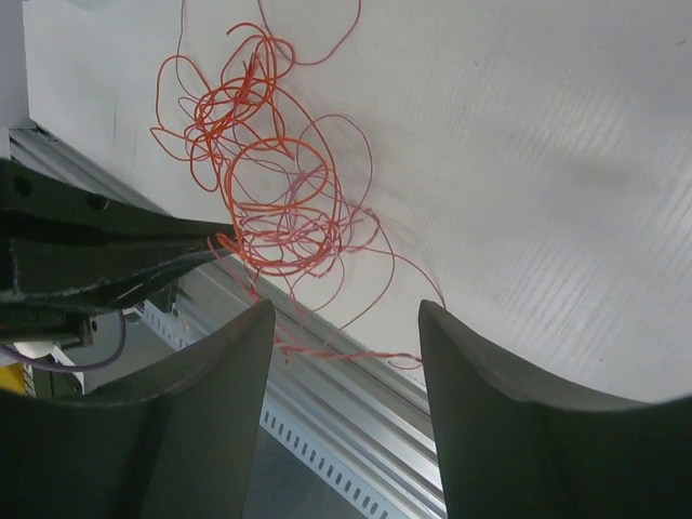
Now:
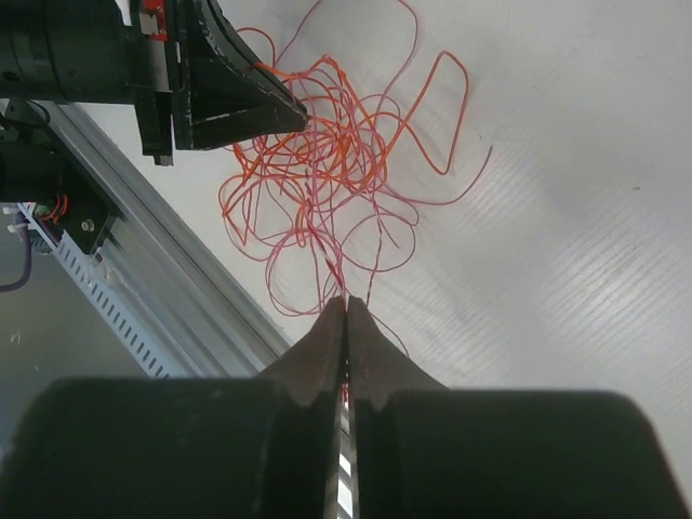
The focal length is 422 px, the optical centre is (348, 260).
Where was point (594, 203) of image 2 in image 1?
[633, 83]
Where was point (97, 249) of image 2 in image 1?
[173, 305]
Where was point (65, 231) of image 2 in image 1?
[145, 298]
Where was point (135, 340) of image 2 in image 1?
hidden
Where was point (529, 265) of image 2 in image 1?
[578, 182]
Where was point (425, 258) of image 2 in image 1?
[461, 214]
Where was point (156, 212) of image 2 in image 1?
hidden
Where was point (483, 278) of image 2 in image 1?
[531, 214]
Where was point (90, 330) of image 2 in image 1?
hidden
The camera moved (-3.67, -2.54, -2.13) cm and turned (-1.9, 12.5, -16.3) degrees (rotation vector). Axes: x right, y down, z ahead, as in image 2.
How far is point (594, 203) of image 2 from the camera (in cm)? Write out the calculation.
In image 1: (633, 83)
Lens distortion: small
Without the rotation = (633, 83) rotated by (1.9, -12.5, 16.3) degrees = (552, 155)
Shift in y = 155 - 203 = -48 px
Pixels from centre = 155 - 260 = -105 px
Depth = (focal length · move down - pixels from centre · move ahead) / shift = (422 · (-2.54) - (-105) · (-2.13)) / (-48) = (-1071.88 - 223.65) / (-48) = -1295.53 / (-48) = 27.0 cm
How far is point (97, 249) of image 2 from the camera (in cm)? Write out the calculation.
In image 1: (173, 305)
Lens distortion: small
Without the rotation = (173, 305) rotated by (1.9, -12.5, 16.3) degrees = (49, 224)
Shift in x = 49 - 97 = -48 px
Pixels from centre = 49 - 348 = -299 px
Depth = (focal length · move right - pixels from centre · move ahead) / shift = (422 · (-3.67) - (-299) · (-2.13)) / (-48) = (-1548.74 - 636.87) / (-48) = -2185.61 / (-48) = 45.5 cm
